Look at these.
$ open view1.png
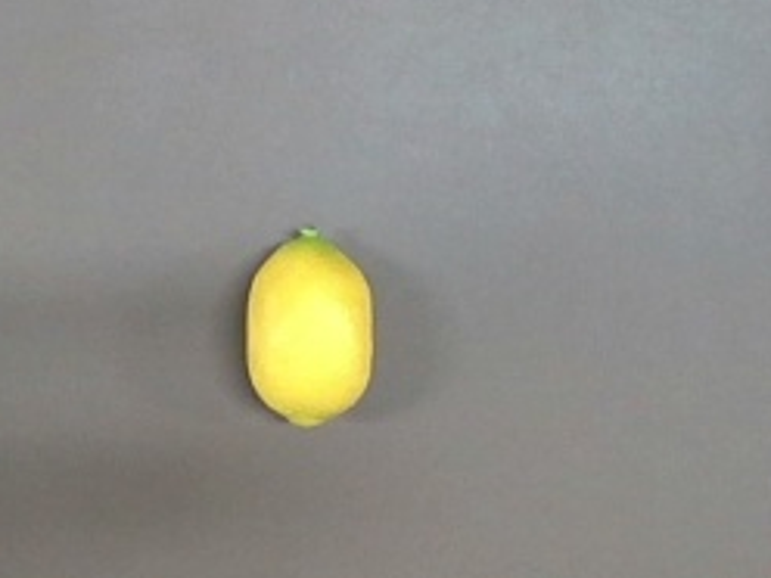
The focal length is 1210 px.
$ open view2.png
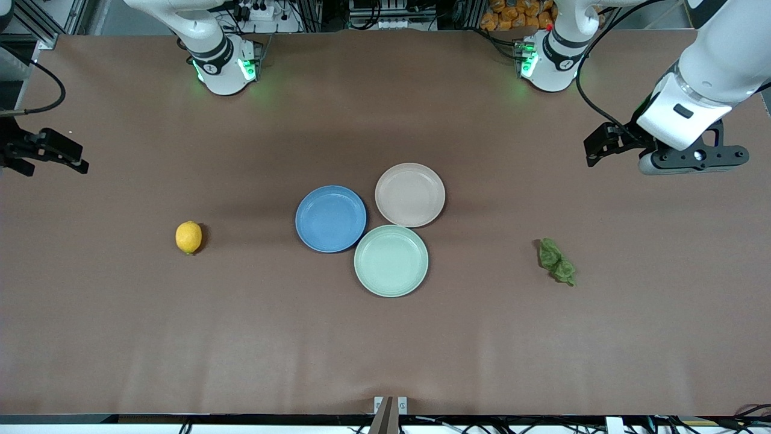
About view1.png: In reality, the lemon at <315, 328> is 0.060m wide.
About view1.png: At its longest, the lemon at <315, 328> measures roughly 0.093m.
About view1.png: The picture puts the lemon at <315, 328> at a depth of 0.540m.
